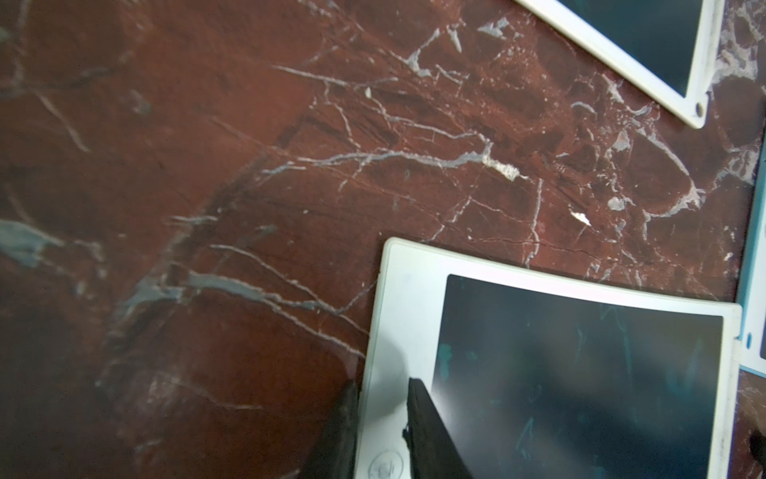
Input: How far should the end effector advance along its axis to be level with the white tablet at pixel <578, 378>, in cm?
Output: approx. 2.5 centimeters
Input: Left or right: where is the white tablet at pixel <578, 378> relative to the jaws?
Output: right
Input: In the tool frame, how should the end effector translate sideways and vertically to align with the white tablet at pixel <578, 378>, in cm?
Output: 9.5 centimeters right, 2.7 centimeters down
